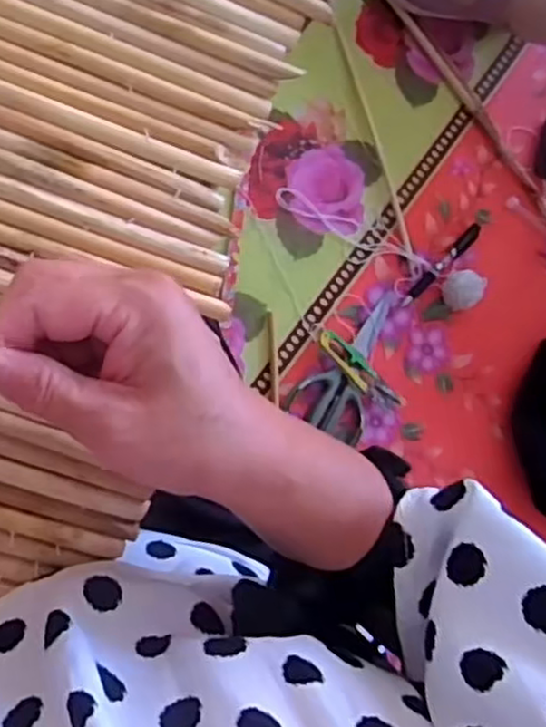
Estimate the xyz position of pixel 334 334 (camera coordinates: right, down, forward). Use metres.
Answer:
(0.061, -0.037, 0.806)

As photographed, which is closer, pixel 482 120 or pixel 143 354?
pixel 143 354

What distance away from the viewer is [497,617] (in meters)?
0.27

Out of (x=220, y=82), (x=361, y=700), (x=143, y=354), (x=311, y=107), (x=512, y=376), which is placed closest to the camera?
(x=143, y=354)

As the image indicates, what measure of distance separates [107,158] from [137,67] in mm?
44

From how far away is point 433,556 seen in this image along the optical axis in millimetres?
305

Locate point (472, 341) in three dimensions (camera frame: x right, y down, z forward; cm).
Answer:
(22.2, -3.1, 86.3)

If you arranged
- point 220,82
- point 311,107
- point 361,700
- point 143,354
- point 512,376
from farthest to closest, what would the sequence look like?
point 512,376, point 311,107, point 220,82, point 361,700, point 143,354

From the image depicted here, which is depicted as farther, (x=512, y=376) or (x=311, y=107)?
(x=512, y=376)

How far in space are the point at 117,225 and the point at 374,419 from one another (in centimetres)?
55.8

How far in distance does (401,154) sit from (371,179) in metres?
0.05

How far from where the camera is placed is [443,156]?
33.52 inches

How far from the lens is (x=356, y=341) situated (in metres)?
0.81

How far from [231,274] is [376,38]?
0.33m

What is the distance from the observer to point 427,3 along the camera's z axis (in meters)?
0.78

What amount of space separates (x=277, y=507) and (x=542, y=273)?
694 millimetres

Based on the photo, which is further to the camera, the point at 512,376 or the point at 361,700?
the point at 512,376

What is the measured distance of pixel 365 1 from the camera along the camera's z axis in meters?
0.81

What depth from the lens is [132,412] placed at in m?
0.24

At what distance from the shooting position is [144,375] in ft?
0.80

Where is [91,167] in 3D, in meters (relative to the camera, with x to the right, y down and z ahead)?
(-0.084, -0.091, 0.310)

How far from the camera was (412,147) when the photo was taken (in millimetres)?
839

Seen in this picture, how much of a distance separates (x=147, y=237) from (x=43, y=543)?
0.15m
